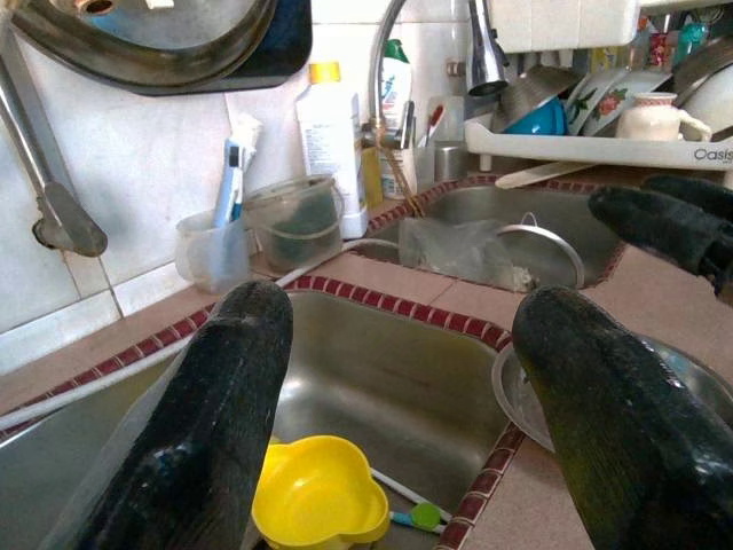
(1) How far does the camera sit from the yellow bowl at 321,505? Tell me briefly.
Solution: The yellow bowl at 321,505 has a depth from the camera of 42.0 centimeters.
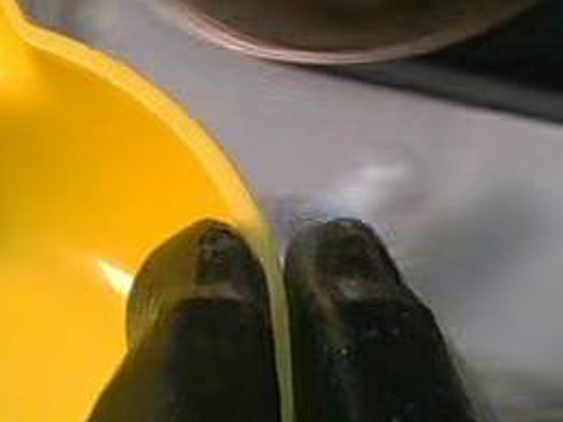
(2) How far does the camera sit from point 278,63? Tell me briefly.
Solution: Point 278,63 has a depth from the camera of 44.0 centimeters.
